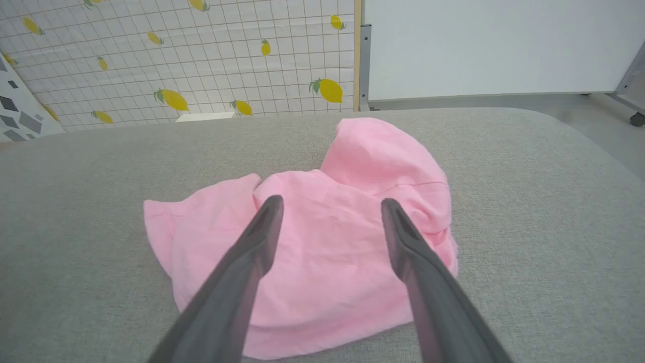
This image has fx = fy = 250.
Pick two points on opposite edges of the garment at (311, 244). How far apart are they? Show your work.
Actual size ≈ 12.6 cm
Edges: (282, 172), (352, 341)
Size in the image = √((352 − 282)² + (341 − 172)²) = 183 px
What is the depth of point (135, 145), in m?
0.375
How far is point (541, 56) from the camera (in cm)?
87.4
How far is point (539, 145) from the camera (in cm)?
32.0
